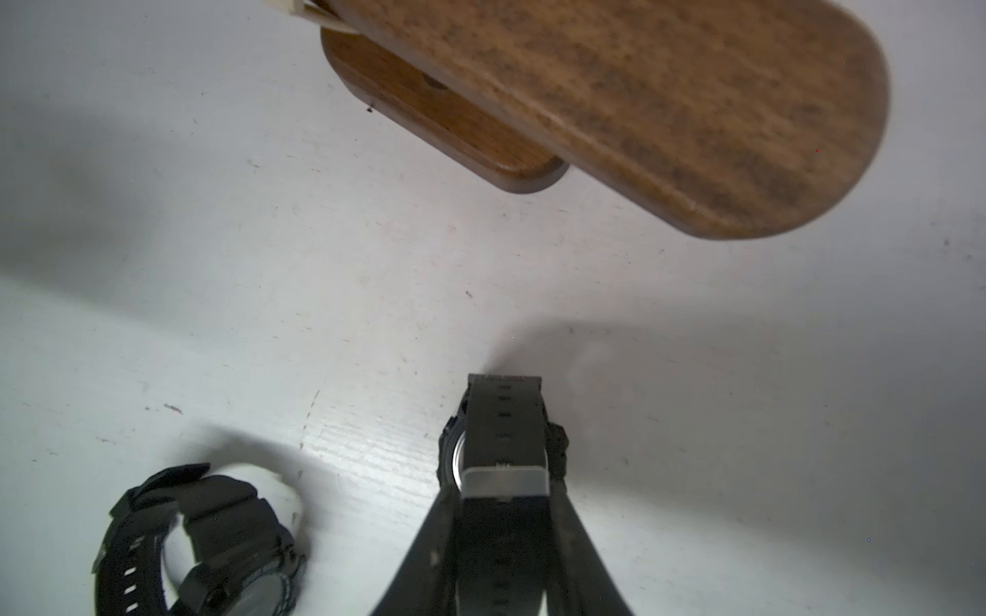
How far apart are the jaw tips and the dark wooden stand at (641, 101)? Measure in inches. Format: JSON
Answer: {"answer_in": 4.0}
